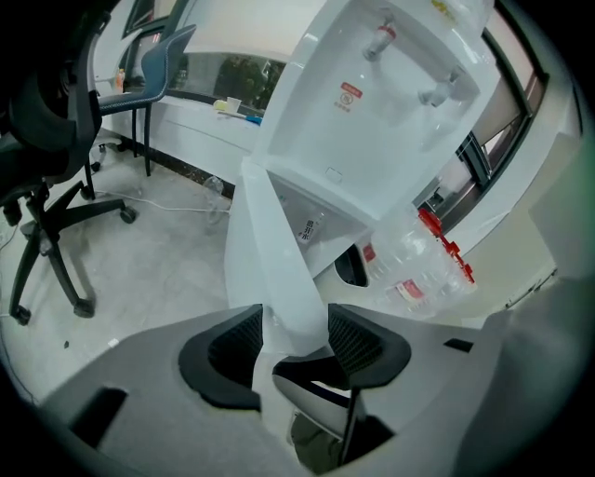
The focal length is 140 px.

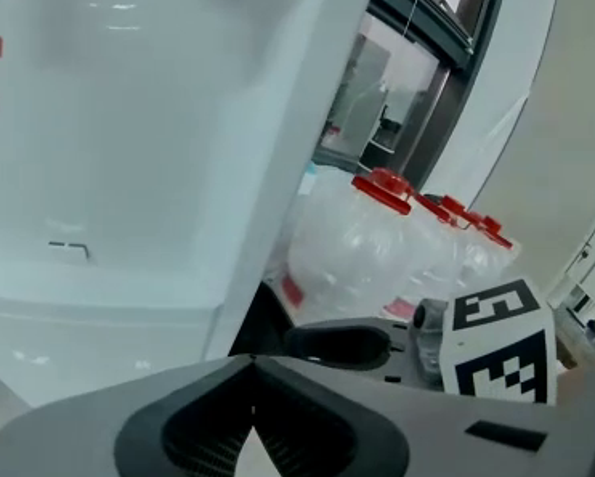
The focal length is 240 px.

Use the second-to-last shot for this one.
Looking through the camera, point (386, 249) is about 50.4 centimeters away.
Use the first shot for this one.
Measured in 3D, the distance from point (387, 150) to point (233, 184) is 68.6 centimeters.
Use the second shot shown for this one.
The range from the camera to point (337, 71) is 11.2 centimeters.
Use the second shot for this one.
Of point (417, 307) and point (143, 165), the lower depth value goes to point (143, 165).
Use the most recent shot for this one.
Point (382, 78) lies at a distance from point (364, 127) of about 24.2 centimeters.
